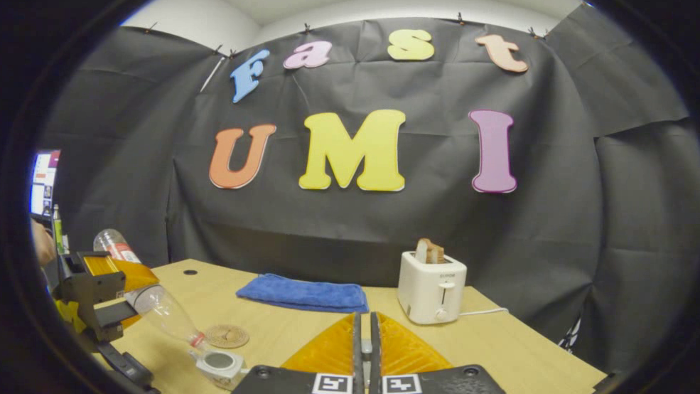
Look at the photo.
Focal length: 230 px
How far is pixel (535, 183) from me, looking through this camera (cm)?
about 50.2 cm
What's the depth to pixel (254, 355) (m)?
about 0.277 m
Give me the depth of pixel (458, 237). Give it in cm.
about 60.2 cm
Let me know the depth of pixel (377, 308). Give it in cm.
about 52.1 cm
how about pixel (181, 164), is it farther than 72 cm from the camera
yes
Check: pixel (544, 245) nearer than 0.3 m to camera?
no
